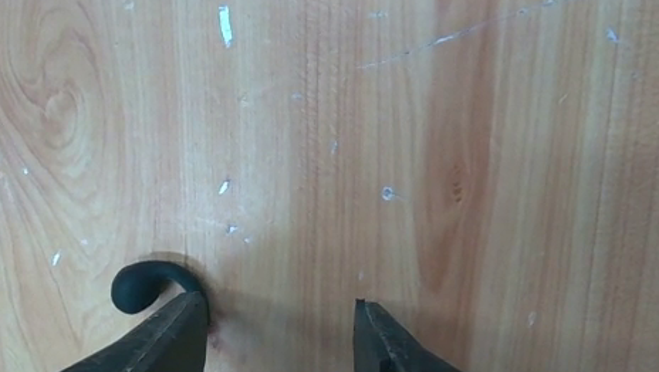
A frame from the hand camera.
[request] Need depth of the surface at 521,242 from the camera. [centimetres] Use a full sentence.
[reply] The distance from the camera to the surface at 521,242 is 14 cm.
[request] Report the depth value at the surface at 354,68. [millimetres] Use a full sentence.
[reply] The surface at 354,68 sits 141 mm from the camera.
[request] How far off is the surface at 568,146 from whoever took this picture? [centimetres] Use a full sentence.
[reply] Relative to the camera, the surface at 568,146 sits at a depth of 14 cm.
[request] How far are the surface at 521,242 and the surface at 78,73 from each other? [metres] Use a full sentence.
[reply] distance from the surface at 521,242 to the surface at 78,73 is roughly 0.12 m
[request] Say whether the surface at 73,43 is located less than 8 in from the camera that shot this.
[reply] Yes.
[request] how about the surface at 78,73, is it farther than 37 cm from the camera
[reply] No.
